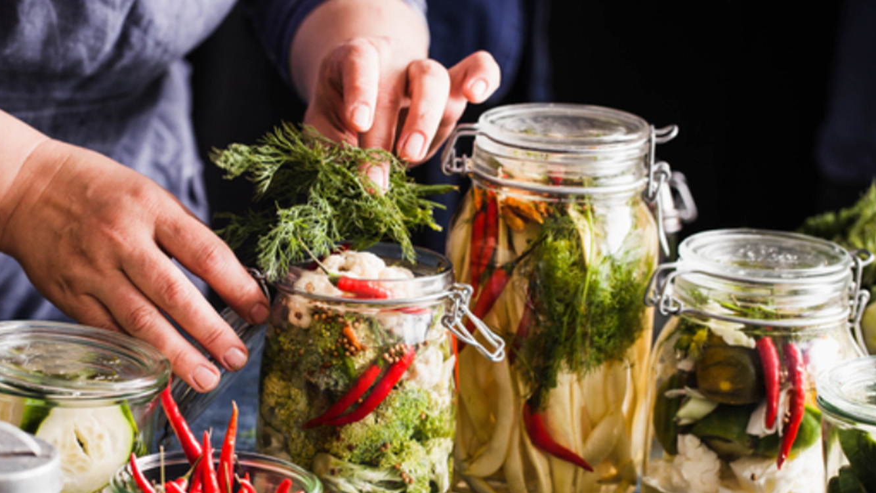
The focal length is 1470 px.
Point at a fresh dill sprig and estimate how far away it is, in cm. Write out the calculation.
Position in the image: (321, 199)
Endpoints: (224, 176), (441, 205)
Size in the image = √((441 − 224)² + (205 − 176)²) = 219 px
Real size ≈ 11.3 cm
Depth = focal length × real size ÷ size in the image = 1470 × 11.3 ÷ 219 = 75.8 cm
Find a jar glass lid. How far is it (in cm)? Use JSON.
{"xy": [66, 358], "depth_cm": 70.5}
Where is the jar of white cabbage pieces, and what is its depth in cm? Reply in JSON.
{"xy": [744, 384], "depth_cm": 74.7}
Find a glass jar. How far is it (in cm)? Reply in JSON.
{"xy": [556, 309], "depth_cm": 77.0}
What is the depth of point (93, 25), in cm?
97.5
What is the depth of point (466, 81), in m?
0.82
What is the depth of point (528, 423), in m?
0.78
